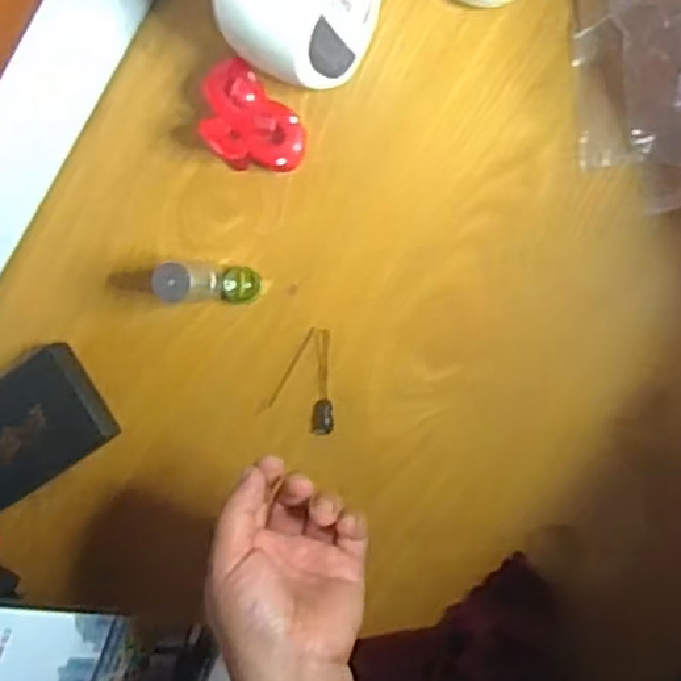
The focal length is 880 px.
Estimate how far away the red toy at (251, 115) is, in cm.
55.2
